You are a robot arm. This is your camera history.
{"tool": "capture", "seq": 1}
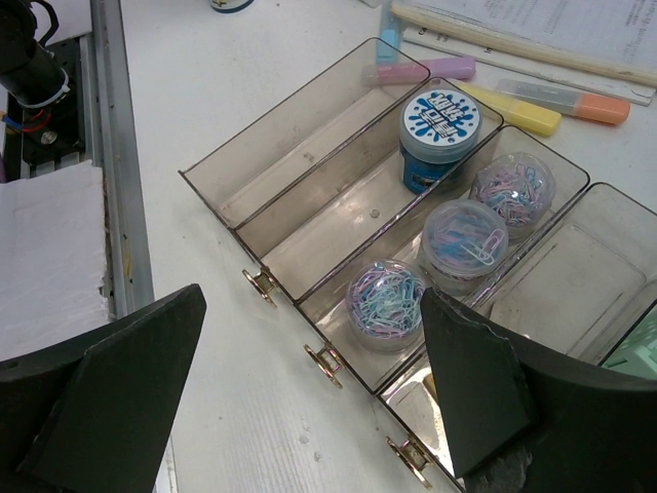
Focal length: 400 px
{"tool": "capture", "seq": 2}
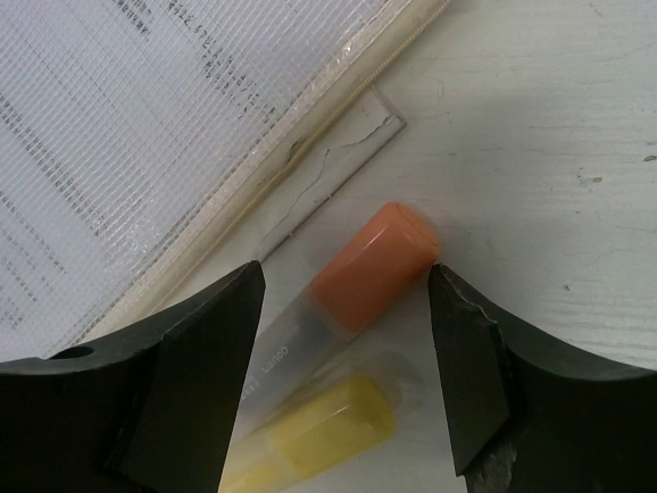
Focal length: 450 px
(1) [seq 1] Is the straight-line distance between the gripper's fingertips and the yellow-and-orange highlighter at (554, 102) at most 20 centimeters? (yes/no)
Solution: no
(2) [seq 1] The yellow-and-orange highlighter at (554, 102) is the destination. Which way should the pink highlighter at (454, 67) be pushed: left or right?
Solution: right
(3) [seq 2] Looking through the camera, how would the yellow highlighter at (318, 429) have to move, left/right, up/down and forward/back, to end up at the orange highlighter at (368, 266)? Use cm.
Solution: right: 1.6, then up: 5.5, then back: 1.1
